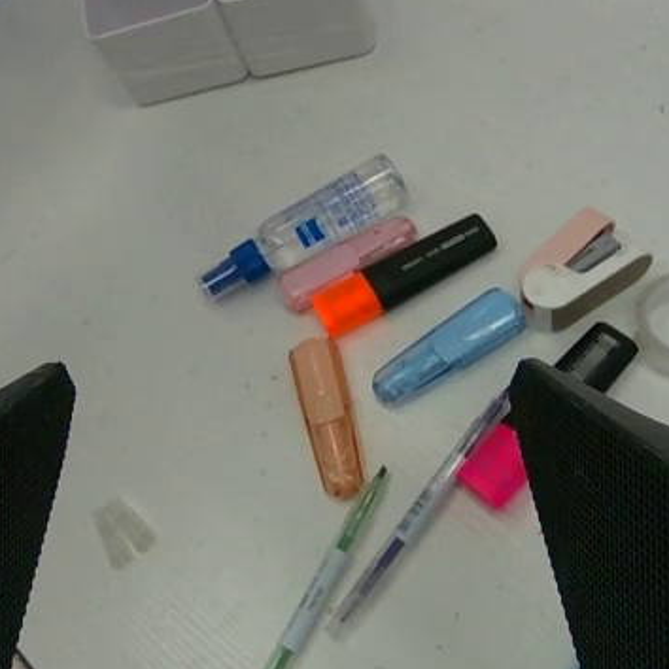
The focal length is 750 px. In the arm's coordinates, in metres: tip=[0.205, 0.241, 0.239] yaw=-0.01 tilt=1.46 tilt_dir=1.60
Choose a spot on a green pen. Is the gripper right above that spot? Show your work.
Green pen: at (303, 624)
Going straight down, the gripper lands at: (443, 579)
Gap right in the picture ≈ -0.064 m
Gap up in the picture ≈ -0.017 m
Picture right, in the arm's axes = (cos(yaw), sin(yaw)) = (cos(-0.01), sin(-0.01)) = (1.000, -0.010)
Picture up, in the arm's axes = (-sin(yaw), cos(yaw)) = (0.010, 1.000)
Move = gap right × picture right + gap up × picture up = -0.064 × (1.000, -0.010) + (-0.017) × (0.010, 1.000) = (-0.064, -0.016) m
Goal = tip + move = (0.205, 0.241) + (-0.064, -0.016) = (0.141, 0.225) m
Distance to move = √((-0.064)² + (-0.016)²) = 0.066 m
Lined up (within 0.02 m)? 0.066 ≥ 0.02, so no
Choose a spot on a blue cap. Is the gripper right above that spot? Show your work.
Blue cap: at (242, 269)
Going straight down, the gripper lands at: (443, 579)
Gap right in the picture ≈ -0.094 m
Gap up in the picture ≈ 0.168 m
Picture right, in the arm's axes = (cos(yaw), sin(yaw)) = (cos(-0.01), sin(-0.01)) = (1.000, -0.010)
Picture up, in the arm's axes = (-sin(yaw), cos(yaw)) = (0.010, 1.000)
Move = gap right × picture right + gap up × picture up = -0.094 × (1.000, -0.010) + 0.168 × (0.010, 1.000) = (-0.092, 0.169) m
Goal = tip + move = (0.205, 0.241) + (-0.092, 0.169) = (0.113, 0.410) m
Distance to move = √((-0.092)² + 0.169²) = 0.192 m
Lined up (within 0.02 m)? 0.192 ≥ 0.02, so no
